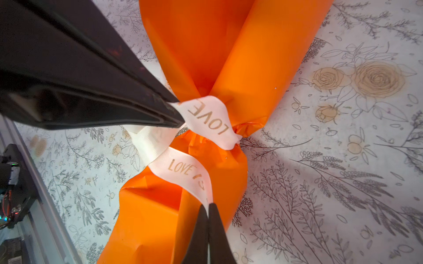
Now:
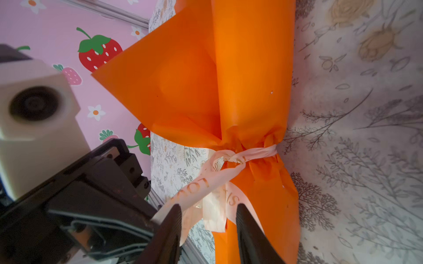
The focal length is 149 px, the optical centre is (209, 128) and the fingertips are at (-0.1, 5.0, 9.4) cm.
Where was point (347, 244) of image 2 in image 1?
[244, 240]
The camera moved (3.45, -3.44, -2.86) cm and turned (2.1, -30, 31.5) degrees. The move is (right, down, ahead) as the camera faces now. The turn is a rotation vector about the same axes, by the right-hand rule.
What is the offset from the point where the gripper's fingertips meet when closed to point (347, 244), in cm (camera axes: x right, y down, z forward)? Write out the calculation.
Same point in image 1: (244, 240)
Lens distortion: small
With the camera's turn undone = (244, 240) rotated by (-2.1, 30, -31.5) degrees = (450, 227)
Parallax in x = 450 - 347 = 103 px
Pixels from centre = 450 - 209 = 241 px
Depth = (focal length * move right - pixels from centre * move ahead) / parallax = (149 * 3.45 - 241 * (-2.86)) / 103 = (514.05 - (-689.26)) / 103 = 1203.31 / 103 = 11.7 cm
Right of the camera: about 10.9 cm
Down from the camera: about 8.6 cm
Offset = (right, down, depth) - fingertips = (10.9, 8.6, 11.7) - (-0.1, 5.0, 9.4) = (11.0, 3.6, 2.3) cm
Between the fingers? no
